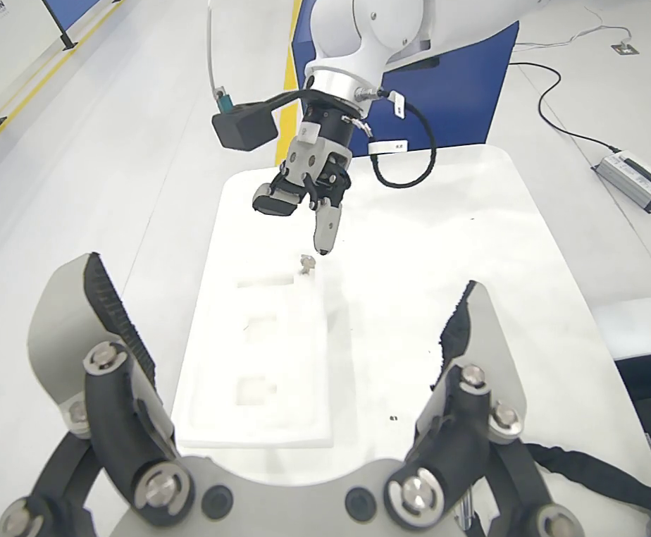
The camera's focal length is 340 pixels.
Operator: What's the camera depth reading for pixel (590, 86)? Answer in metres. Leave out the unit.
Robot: 1.78
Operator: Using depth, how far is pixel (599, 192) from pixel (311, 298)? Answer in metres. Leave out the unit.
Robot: 1.44
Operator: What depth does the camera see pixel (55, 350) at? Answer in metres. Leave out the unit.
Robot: 0.08
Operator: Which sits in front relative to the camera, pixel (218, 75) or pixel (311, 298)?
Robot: pixel (311, 298)
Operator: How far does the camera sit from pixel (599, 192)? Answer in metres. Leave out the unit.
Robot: 1.38
